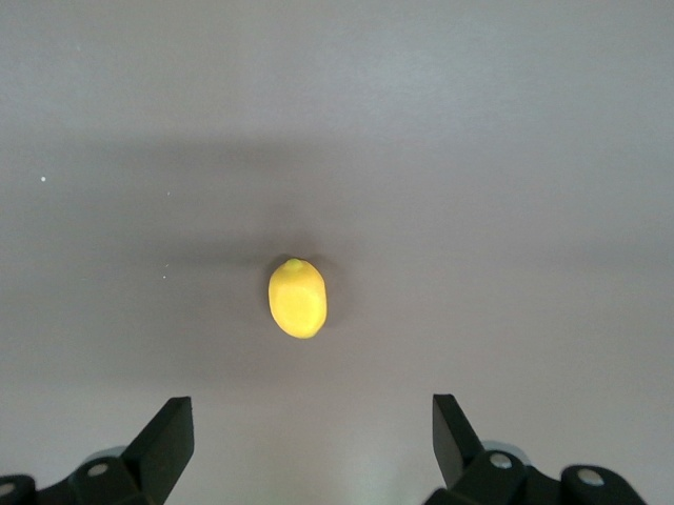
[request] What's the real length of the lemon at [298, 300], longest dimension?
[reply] 8.5 centimetres, roughly.
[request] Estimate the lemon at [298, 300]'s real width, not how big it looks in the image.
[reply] I'd estimate 5.8 centimetres.
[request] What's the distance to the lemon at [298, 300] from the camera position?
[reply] Around 41.7 centimetres.
